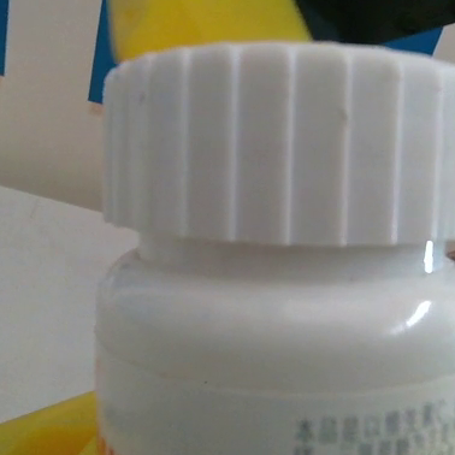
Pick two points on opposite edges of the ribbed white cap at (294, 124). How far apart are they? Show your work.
True size ≈ 1.6 cm
Endpoints: (294, 43), (294, 243)
Apparent size = 243 - 43 = 200 px
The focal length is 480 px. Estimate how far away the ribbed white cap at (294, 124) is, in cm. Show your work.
Depth = focal length × true size / apparent size = 480 × 1.6 / 200 = 3.8 cm
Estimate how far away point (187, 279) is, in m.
0.044
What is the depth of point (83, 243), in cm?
55.4
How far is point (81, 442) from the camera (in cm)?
6.5
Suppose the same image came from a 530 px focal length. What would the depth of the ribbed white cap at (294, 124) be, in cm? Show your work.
Depth = focal length × true size / apparent size = 530 × 1.6 / 200 = 4.2 cm
